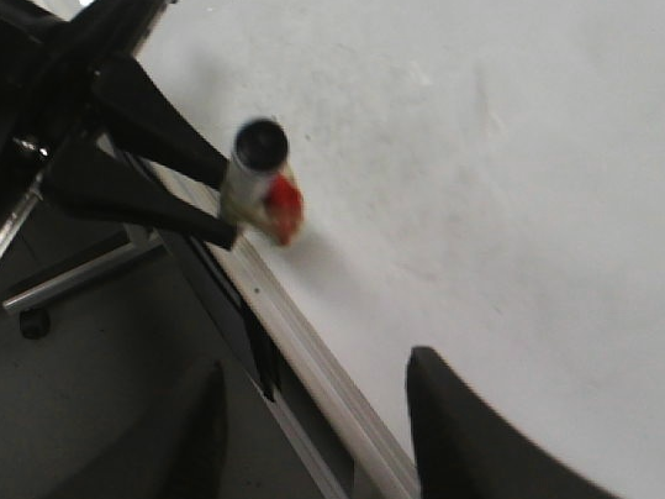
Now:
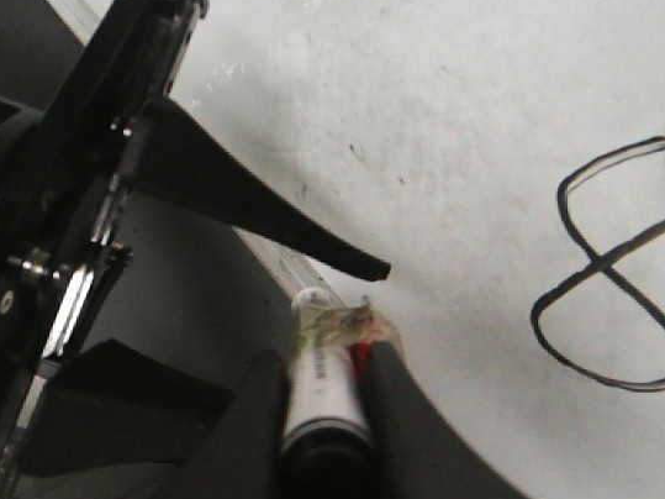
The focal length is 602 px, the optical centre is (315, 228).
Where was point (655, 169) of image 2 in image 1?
[472, 96]
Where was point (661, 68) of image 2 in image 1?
[475, 23]
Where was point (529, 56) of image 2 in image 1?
[395, 28]
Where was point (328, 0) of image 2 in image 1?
[266, 9]
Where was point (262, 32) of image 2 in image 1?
[218, 40]
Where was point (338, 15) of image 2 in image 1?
[272, 18]
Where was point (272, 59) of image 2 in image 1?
[223, 59]
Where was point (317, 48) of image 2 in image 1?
[256, 45]
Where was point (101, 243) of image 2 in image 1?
moved
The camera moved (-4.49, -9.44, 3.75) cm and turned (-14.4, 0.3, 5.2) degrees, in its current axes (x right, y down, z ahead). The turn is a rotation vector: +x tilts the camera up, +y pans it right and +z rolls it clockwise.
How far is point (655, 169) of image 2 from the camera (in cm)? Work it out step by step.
Same point in image 1: (472, 96)
Lens distortion: small
Corrected for the turn = (472, 96) rotated by (14.4, -0.3, -5.2) degrees = (463, -91)
Parallax in y = -91 − 169 = -260 px
Pixels from centre = -91 − 228 = -319 px
Depth = (focal length × move down − pixels from centre × move ahead) ÷ parallax = (602 × (-9.44) − (-319) × 3.75) ÷ (-260) = (-5682.88 − (-1196.25)) ÷ (-260) = -4486.63 ÷ (-260) = 17.3 cm
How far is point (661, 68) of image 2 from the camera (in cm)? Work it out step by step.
Same point in image 1: (475, 23)
Lens distortion: small
Corrected for the turn = (475, 23) rotated by (14.4, -0.3, -5.2) degrees = (464, -182)
Parallax in y = -182 − 68 = -250 px
Pixels from centre = -182 − 228 = -410 px
Depth = (focal length × move down − pixels from centre × move ahead) ÷ parallax = (602 × (-9.44) − (-410) × 3.75) ÷ (-250) = (-5682.88 − (-1537.5)) ÷ (-250) = -4145.38 ÷ (-250) = 16.6 cm
